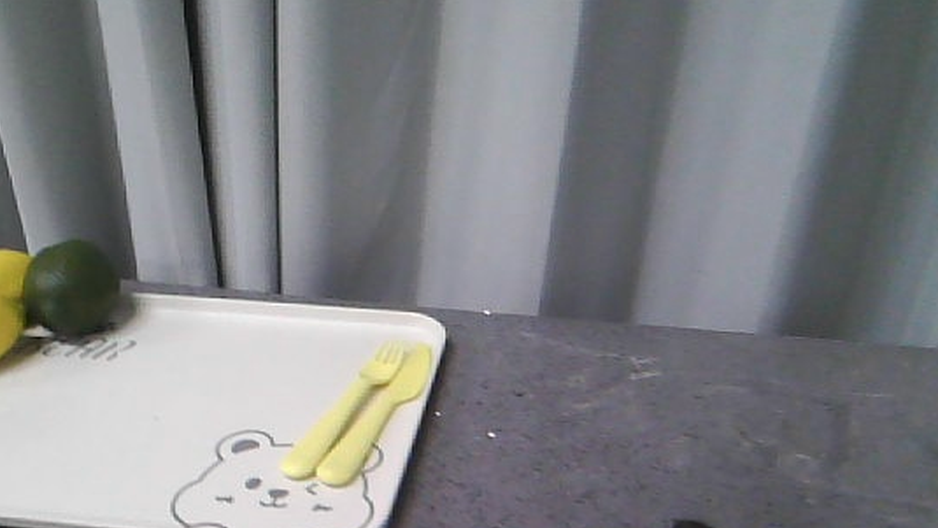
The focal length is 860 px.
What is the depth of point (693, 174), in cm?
65.3
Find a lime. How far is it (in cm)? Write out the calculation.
Pixel: (72, 278)
Endpoints: (71, 241), (71, 335)
Span in pixels = 335 - 241 = 94 px
Real span ~ 7.1 cm
Depth = focal length * real span / span in pixels = 860 * 7.1 / 94 = 65.0 cm
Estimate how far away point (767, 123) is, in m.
0.608
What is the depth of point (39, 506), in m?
0.491
